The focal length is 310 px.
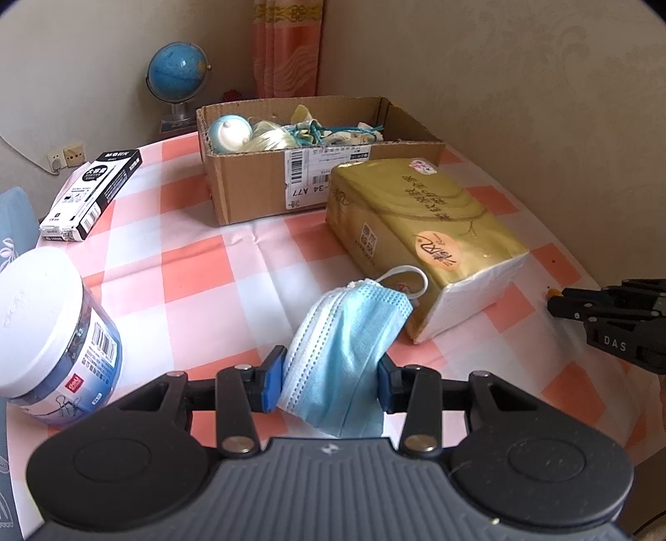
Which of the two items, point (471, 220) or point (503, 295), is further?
point (503, 295)

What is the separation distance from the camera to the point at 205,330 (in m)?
0.19

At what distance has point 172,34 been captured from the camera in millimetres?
719

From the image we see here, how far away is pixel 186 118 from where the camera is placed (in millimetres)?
872

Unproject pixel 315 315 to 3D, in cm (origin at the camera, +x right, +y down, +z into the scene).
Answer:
(-0.6, 1.6, 13.9)

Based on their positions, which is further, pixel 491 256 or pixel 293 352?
pixel 491 256

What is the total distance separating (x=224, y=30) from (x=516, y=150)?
3.490 feet

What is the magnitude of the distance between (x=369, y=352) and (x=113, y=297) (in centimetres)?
19.7

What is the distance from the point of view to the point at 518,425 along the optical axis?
5.9 cm

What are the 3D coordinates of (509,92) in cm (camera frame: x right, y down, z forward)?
(23.6, -24.6, 30.2)

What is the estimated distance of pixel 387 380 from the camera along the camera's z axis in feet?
0.36

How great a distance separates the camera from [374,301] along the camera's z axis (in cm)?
14.5

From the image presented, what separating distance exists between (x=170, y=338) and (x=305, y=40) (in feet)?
2.65

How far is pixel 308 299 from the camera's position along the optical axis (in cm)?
21.4

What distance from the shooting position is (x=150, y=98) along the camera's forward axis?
2.816ft

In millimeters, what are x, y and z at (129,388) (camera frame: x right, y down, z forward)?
(-126, 68, 157)

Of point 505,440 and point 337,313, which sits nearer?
point 505,440

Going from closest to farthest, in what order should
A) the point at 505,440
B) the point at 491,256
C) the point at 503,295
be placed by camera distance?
the point at 505,440 < the point at 491,256 < the point at 503,295

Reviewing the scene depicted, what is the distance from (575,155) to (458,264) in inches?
10.44

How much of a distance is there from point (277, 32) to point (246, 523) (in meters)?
0.87

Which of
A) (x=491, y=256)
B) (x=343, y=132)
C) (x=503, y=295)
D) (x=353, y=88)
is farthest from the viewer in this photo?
(x=353, y=88)

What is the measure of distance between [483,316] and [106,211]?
1.229ft

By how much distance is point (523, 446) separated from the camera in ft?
0.17
